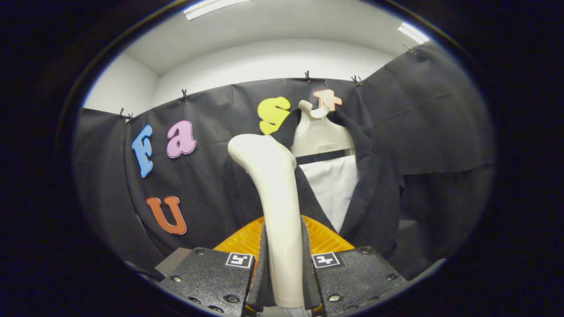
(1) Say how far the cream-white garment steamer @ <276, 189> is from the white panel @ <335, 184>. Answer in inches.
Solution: It's about 6.3 inches.
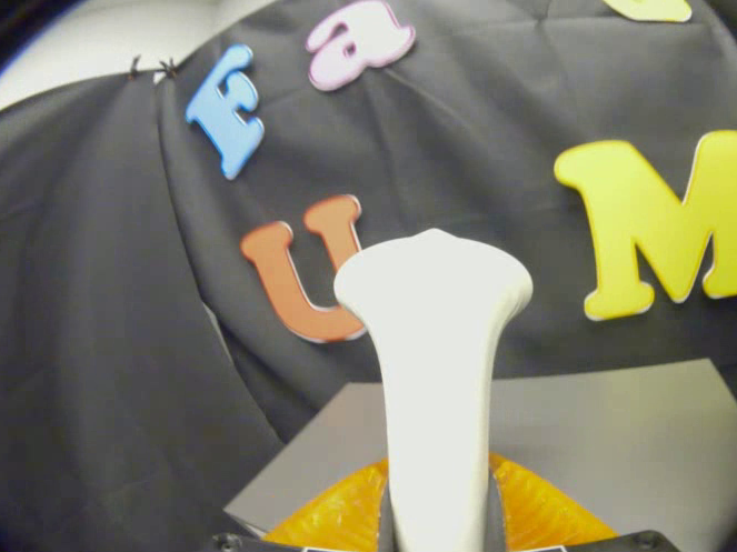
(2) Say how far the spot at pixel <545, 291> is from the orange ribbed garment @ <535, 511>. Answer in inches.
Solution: It's about 19.4 inches.
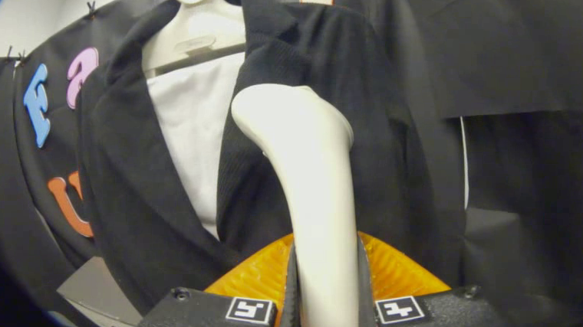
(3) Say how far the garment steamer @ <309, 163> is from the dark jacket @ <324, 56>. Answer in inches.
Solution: It's about 5.8 inches.
